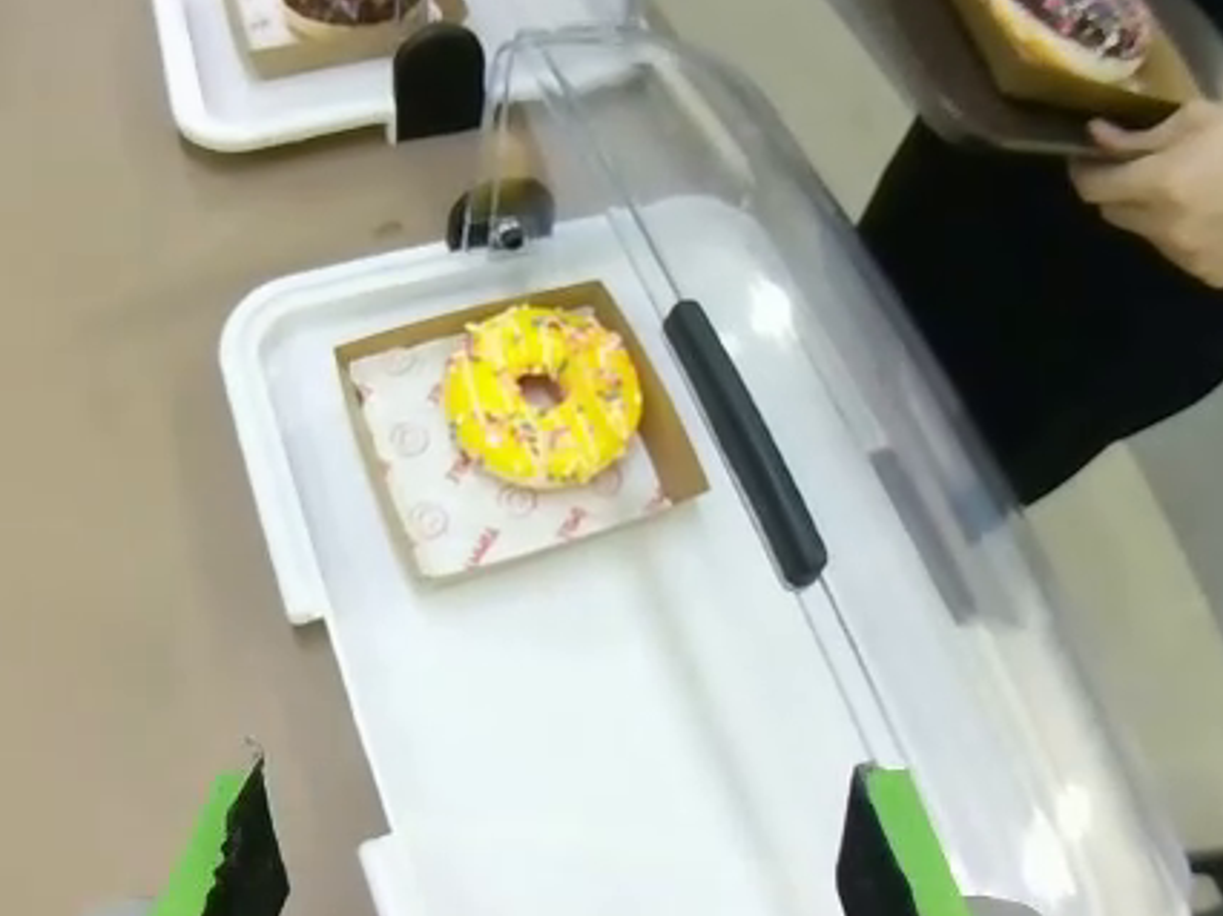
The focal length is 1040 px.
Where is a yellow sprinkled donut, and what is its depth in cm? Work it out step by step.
Pixel: (526, 440)
Opposite edges: (447, 387), (641, 408)
Size in the image = sqrt((641 - 447)**2 + (408 - 387)**2) = 195 px
True size ~ 9.2 cm
Distance from the camera = focal length * true size / size in the image = 1040 * 9.2 / 195 = 49.1 cm
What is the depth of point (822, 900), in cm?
42.5
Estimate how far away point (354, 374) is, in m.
0.50
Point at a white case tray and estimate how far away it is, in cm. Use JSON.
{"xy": [615, 727], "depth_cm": 45.0}
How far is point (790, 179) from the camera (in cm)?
39.8
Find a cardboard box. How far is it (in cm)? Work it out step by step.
Pixel: (661, 475)
Opposite edges: (371, 472), (658, 380)
Size in the image = sqrt((658 - 371)**2 + (472 - 380)**2) = 301 px
True size ~ 14.5 cm
Distance from the camera = focal length * true size / size in the image = 1040 * 14.5 / 301 = 50.1 cm
